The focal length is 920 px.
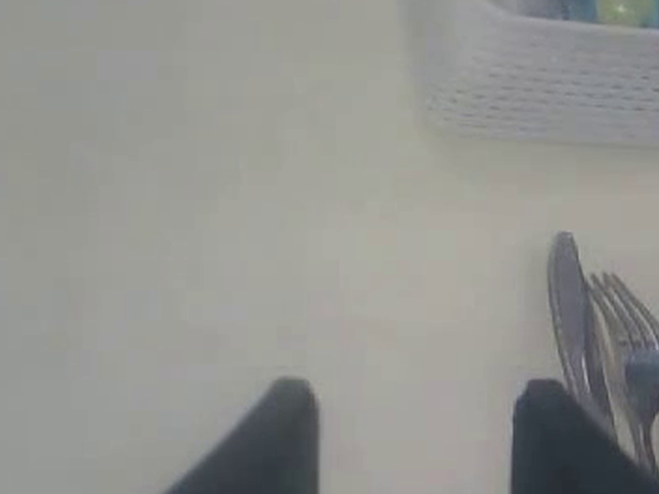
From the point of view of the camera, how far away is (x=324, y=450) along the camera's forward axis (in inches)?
13.61

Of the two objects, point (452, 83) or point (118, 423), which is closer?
point (118, 423)

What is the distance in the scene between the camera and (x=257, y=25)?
43.5cm

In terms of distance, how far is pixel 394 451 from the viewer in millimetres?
351

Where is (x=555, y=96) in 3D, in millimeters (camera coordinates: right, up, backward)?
(96, 65, -386)

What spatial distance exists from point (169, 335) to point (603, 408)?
17.4cm

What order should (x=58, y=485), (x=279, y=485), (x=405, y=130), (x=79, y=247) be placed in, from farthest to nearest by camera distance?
(x=405, y=130) > (x=79, y=247) > (x=58, y=485) > (x=279, y=485)

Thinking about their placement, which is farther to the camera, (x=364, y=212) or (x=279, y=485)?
(x=364, y=212)

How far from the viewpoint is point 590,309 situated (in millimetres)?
383

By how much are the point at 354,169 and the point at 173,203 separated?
0.08 m

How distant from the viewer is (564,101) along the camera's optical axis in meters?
0.39

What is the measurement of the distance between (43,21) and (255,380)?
0.18 metres

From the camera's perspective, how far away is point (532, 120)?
40.7 cm

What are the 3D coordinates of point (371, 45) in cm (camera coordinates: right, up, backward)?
(2.0, 9.8, -44.5)

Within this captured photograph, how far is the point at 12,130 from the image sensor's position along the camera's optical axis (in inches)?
14.99

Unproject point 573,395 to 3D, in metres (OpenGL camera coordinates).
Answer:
(0.100, -0.061, -0.371)

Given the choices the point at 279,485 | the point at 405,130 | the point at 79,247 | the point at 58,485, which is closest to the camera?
the point at 279,485

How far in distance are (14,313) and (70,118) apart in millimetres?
88

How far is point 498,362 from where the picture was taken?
0.38 m

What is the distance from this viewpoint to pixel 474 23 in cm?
35.4

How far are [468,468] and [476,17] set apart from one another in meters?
0.17

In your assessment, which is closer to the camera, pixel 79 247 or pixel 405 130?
pixel 79 247

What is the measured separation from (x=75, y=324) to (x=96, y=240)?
3.5cm
